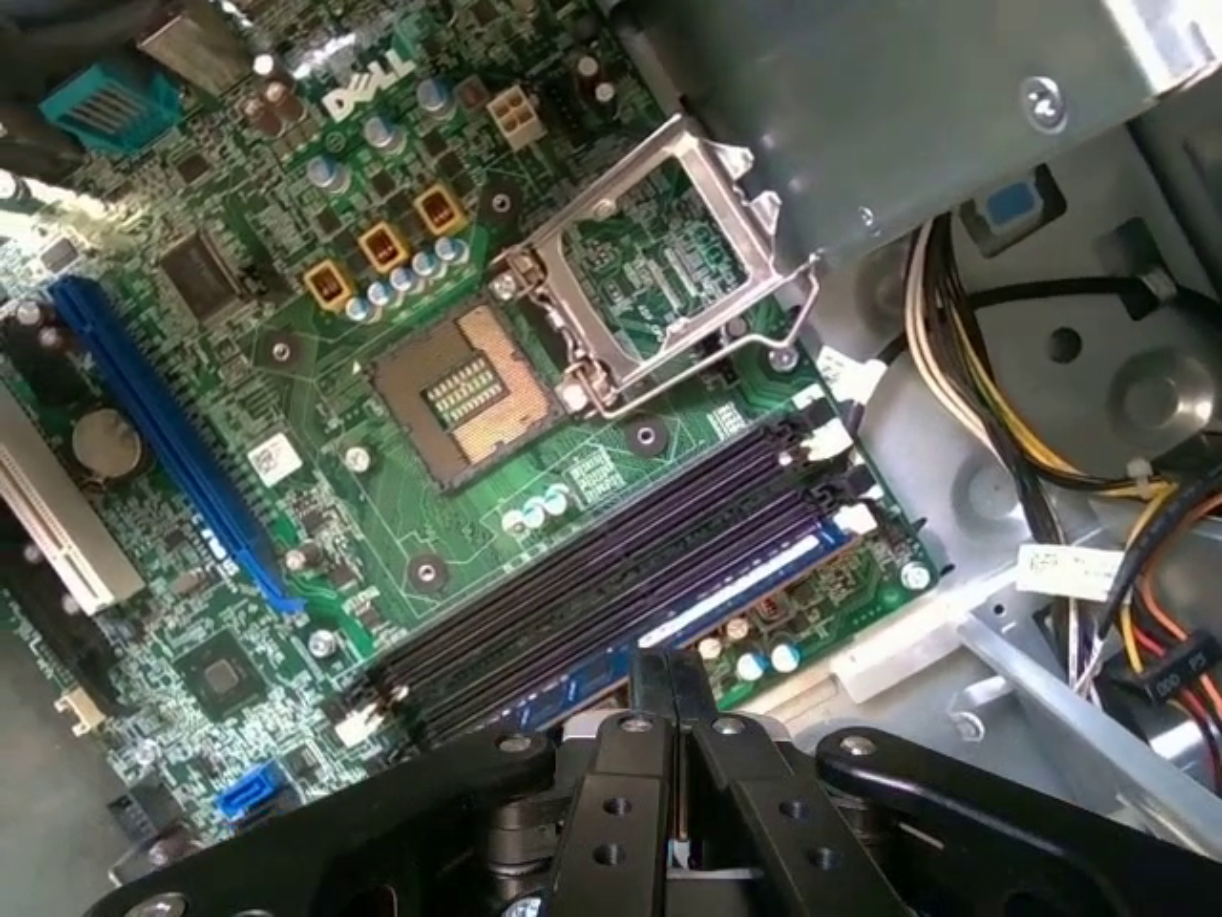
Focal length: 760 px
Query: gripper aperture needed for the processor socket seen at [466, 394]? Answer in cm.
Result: I'd say 4.0 centimetres.
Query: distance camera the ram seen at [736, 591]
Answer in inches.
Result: The depth is 7.7 inches.
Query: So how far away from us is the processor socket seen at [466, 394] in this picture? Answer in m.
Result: The camera is 0.212 metres from the processor socket seen at [466, 394].
